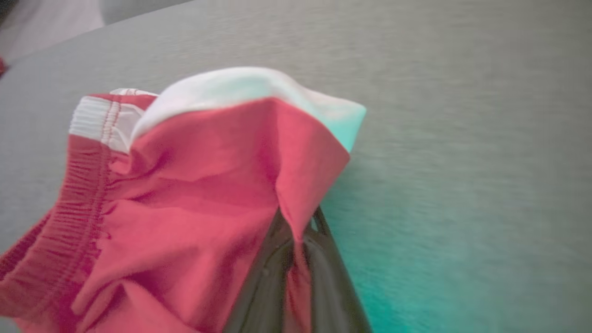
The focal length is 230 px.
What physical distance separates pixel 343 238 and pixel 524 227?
0.084 m

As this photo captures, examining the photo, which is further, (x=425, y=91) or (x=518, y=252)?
(x=425, y=91)

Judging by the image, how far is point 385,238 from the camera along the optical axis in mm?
113

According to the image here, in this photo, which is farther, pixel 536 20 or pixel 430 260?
pixel 536 20

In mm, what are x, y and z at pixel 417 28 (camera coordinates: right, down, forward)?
(85, -110, 156)

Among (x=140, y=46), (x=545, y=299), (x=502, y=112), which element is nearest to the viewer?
(x=545, y=299)

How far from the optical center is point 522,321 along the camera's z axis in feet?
0.301

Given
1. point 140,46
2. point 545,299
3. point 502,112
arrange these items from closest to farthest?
point 545,299
point 502,112
point 140,46

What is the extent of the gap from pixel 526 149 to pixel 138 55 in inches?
12.55

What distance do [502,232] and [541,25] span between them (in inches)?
5.76

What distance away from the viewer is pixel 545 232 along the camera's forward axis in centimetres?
9.9

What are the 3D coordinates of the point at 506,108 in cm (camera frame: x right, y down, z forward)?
(11.7, -4.2, 12.2)

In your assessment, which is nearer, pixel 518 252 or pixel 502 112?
pixel 518 252

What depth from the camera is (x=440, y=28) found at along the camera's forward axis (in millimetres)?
151

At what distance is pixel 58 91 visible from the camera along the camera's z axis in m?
0.240

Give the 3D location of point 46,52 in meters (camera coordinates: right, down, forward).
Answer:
(-0.363, -0.192, 0.308)

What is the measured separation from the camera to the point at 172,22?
0.235 metres

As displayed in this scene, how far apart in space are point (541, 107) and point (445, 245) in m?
0.097

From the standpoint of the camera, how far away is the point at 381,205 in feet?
0.388

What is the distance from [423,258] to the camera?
0.107 metres

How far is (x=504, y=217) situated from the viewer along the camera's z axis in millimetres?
105

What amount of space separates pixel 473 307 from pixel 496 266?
0.021m

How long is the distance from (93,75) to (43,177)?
11.6 centimetres
